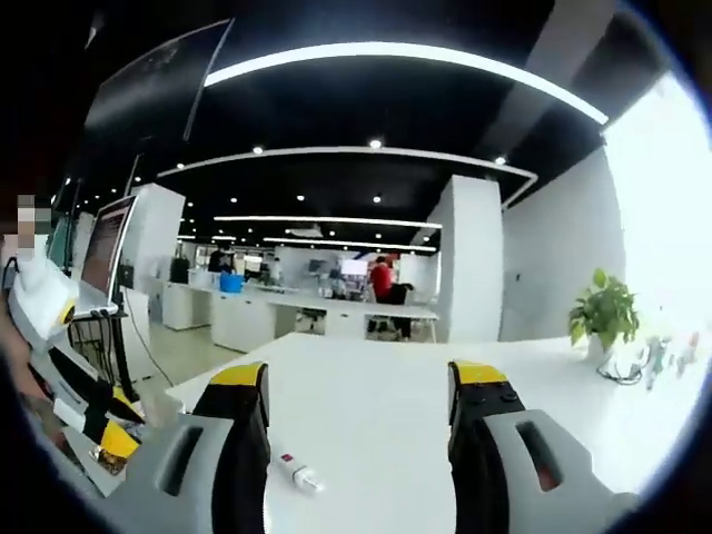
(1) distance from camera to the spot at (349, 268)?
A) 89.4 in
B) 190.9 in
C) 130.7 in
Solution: B
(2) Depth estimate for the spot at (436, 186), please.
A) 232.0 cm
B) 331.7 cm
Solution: B
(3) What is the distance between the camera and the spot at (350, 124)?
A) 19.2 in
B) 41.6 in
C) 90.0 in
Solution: C
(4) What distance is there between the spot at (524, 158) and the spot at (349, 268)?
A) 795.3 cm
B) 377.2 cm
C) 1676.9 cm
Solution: B
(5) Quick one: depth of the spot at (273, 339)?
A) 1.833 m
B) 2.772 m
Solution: B
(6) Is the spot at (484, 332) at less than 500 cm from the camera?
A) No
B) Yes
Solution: B
